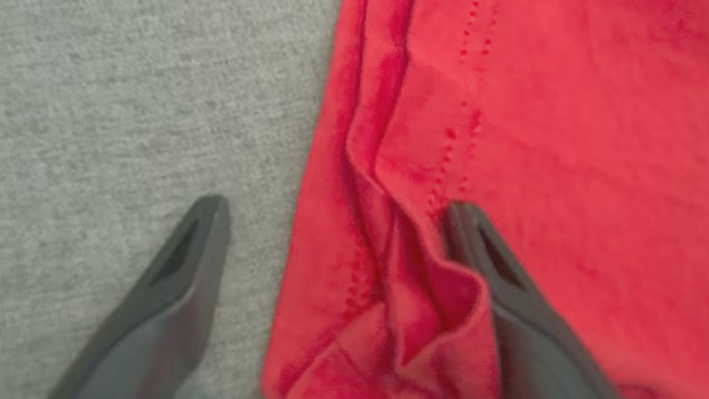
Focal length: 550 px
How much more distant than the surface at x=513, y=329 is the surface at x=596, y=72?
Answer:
~40 mm
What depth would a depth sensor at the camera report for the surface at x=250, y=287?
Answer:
~90 mm
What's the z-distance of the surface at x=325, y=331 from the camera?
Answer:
~89 mm
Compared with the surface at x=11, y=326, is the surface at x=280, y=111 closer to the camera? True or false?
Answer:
false
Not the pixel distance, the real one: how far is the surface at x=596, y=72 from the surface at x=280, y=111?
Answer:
~68 mm
